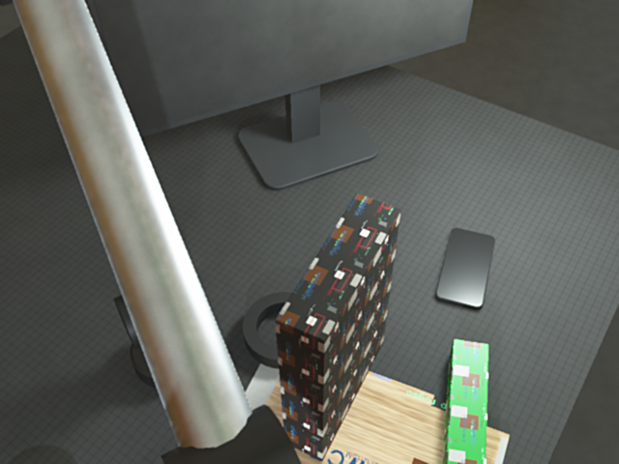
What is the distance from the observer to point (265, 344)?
0.967m

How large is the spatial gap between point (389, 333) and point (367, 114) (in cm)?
48.6

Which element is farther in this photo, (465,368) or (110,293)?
(110,293)

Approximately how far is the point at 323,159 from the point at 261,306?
33.7 centimetres

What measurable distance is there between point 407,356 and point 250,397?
0.742 ft

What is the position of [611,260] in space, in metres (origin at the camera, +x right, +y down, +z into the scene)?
(0.469, 0.044, 1.090)

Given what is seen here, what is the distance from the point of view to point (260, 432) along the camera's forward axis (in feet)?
1.488

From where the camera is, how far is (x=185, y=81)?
1.052 m

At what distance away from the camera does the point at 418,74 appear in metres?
2.608

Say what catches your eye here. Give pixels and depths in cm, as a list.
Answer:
- box (336,324): 68.7 cm
- monitor (266,61): 109.1 cm
- phone (465,269): 107.1 cm

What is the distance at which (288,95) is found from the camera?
1184 millimetres

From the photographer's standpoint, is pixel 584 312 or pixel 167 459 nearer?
pixel 167 459

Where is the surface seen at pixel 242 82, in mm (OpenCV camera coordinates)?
(-105, -234, 1099)

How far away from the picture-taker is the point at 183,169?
1.229 meters

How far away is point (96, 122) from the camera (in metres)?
0.522

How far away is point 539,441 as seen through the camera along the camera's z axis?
0.899 meters

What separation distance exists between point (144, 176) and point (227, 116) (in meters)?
0.825

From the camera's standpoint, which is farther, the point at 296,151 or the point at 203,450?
the point at 296,151
